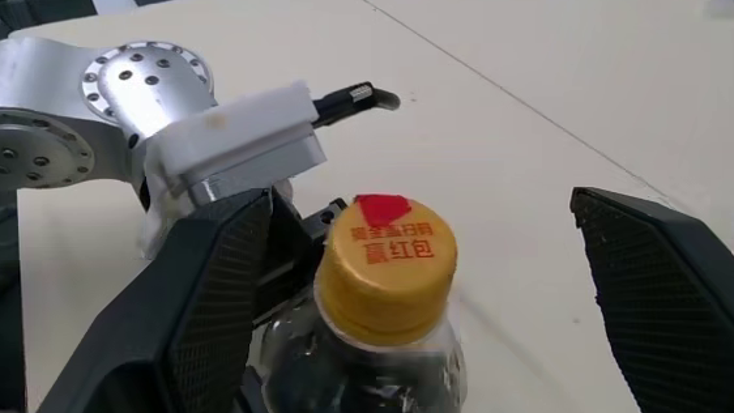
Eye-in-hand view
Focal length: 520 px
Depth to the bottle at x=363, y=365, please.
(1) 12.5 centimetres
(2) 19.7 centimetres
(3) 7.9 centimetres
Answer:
(1)
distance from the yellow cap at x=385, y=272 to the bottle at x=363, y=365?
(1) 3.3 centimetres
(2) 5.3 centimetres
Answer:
(1)
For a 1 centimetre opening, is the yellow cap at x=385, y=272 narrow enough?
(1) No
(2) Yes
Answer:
(1)
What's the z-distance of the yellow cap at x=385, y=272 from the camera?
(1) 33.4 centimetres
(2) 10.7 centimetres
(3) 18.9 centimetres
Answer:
(2)
